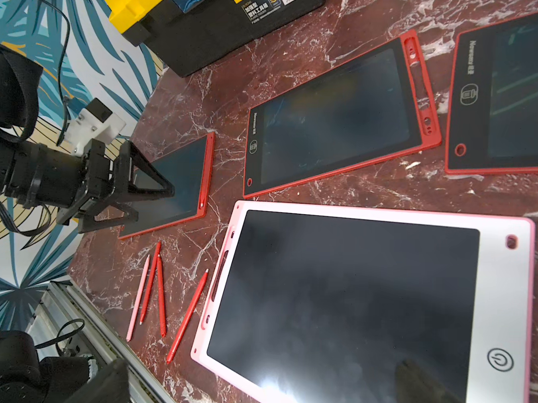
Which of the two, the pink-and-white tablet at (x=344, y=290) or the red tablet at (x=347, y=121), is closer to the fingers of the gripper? pink-and-white tablet
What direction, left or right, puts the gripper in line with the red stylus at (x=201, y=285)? left
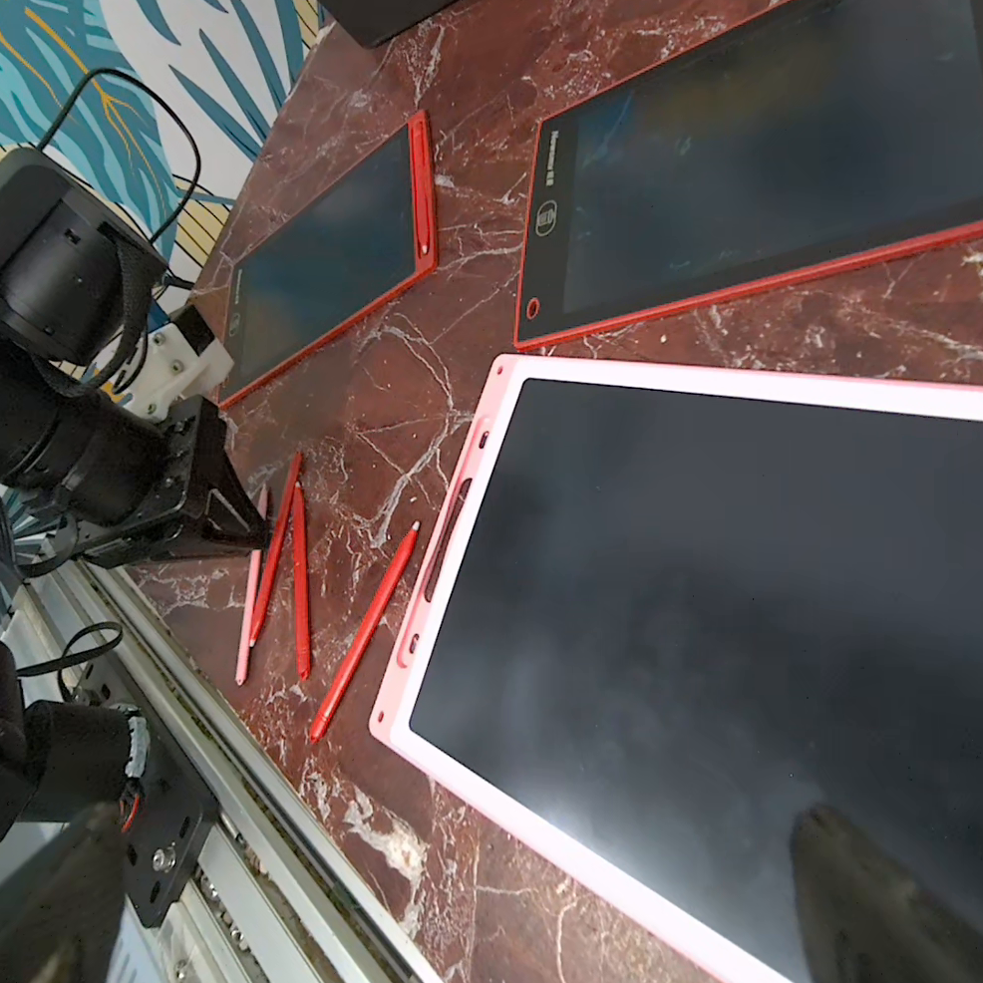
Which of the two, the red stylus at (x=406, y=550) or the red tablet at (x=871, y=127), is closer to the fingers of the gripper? red stylus
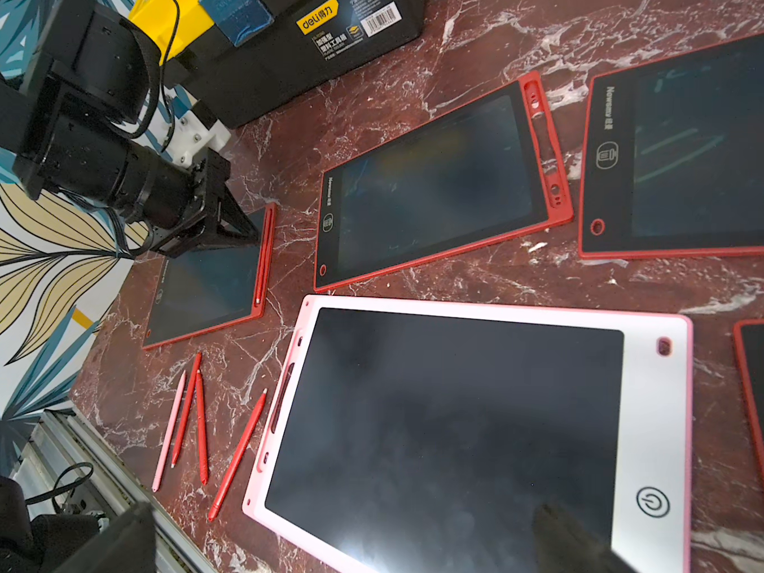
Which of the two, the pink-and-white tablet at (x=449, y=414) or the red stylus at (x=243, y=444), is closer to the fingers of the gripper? pink-and-white tablet
